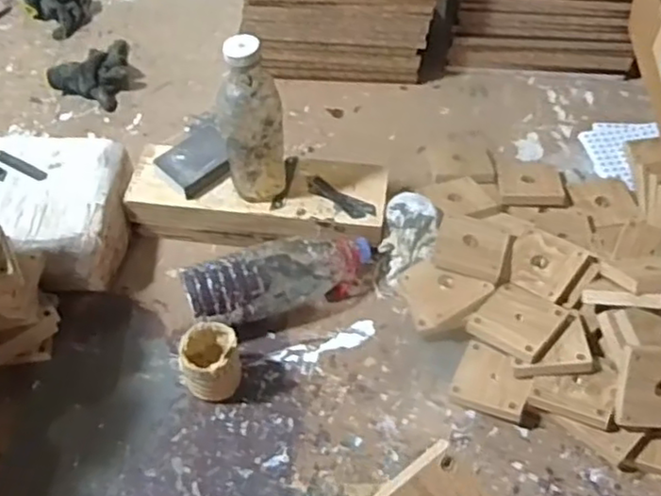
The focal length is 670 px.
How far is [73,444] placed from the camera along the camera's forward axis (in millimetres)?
719

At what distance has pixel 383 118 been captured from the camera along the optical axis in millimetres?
1078

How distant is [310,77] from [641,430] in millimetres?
707

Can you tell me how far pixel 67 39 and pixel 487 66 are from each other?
0.717 m

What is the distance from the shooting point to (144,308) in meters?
0.841

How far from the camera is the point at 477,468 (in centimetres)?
73.0

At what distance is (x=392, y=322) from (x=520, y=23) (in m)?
0.533

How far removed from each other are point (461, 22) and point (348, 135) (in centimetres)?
24.9

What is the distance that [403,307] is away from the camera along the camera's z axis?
0.859m

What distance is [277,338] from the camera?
0.825m

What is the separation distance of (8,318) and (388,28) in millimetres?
680

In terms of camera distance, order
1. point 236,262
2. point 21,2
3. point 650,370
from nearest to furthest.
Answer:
point 650,370 < point 236,262 < point 21,2

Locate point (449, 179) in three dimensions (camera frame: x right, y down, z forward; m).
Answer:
(0.163, -0.094, 0.955)

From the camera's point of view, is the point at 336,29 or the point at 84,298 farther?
the point at 336,29

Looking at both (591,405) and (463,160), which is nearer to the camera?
(591,405)

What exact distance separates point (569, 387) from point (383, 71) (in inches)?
23.14

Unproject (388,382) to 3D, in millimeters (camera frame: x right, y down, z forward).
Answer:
(67, 158, 789)

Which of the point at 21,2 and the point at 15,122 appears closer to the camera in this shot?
the point at 15,122

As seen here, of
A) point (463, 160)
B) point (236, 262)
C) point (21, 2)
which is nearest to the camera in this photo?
point (236, 262)

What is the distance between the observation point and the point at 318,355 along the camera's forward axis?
80.8 centimetres

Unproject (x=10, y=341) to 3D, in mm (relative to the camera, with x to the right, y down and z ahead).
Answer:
(-364, 107, 738)

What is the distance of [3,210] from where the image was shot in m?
0.814

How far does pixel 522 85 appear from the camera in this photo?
43.05 inches
